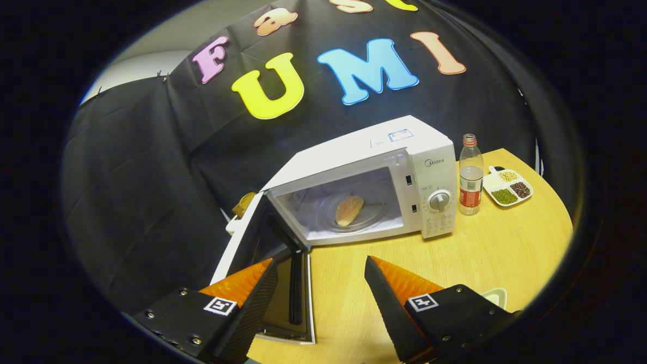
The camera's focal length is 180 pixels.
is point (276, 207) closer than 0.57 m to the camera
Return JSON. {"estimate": true}
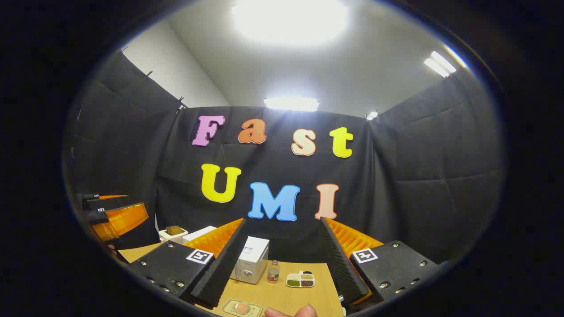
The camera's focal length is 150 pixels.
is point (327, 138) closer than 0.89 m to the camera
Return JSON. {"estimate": false}
